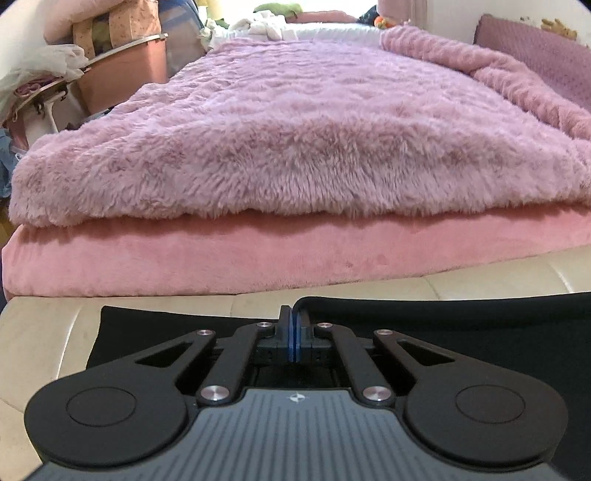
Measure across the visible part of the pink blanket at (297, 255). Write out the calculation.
True size ≈ 7.2 cm
Endpoints: (295, 216), (299, 287)
Size in the image = sqrt((299 - 295)^2 + (287 - 216)^2) = 71 px
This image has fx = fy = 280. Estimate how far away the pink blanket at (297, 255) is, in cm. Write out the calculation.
Depth = focal length * true size / size in the image = 280 * 7.2 / 71 = 28.4 cm
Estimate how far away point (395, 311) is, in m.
0.204
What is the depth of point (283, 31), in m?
1.422
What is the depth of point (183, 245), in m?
0.270
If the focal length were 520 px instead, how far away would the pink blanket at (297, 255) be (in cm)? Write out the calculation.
Depth = focal length * true size / size in the image = 520 * 7.2 / 71 = 52.7 cm
